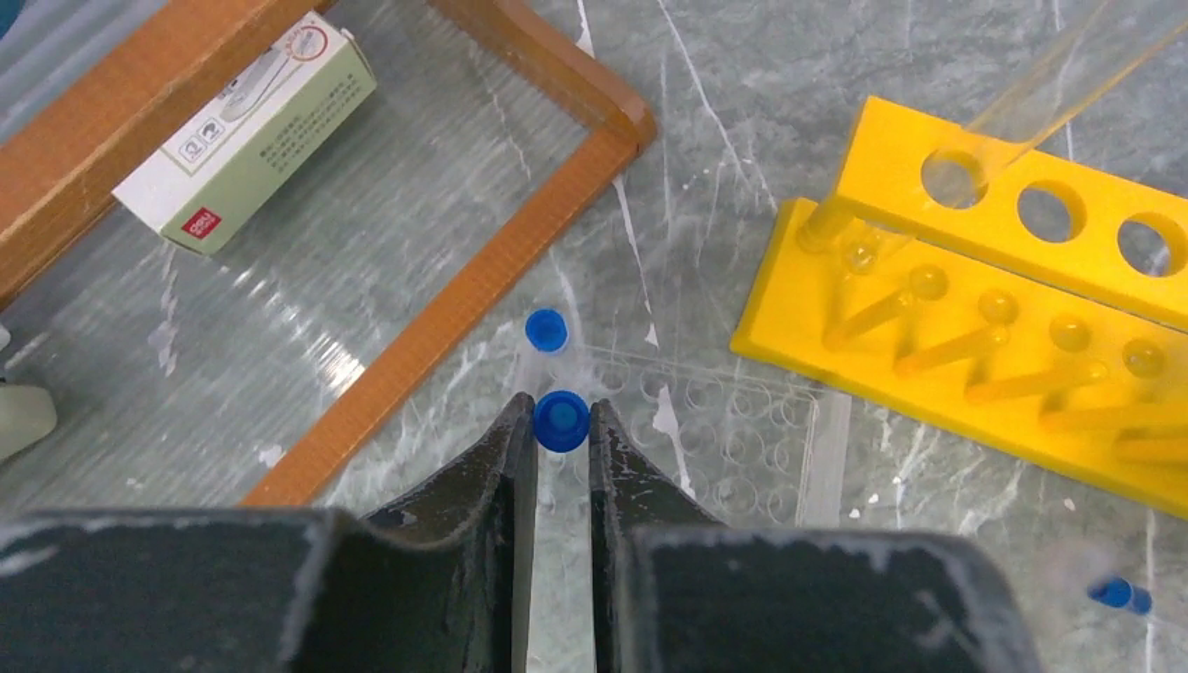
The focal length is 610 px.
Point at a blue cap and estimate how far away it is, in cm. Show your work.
Location: (562, 412)
Opposite edges: (561, 390), (561, 452)
Size in the image = 452 - 390 = 62 px
Real size ≈ 1.4 cm
Distance from the camera = focal length · real size / size in the image = 610 · 1.4 / 62 = 13.8 cm
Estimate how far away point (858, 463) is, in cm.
26.6
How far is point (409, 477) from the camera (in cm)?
26.9
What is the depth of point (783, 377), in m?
0.273
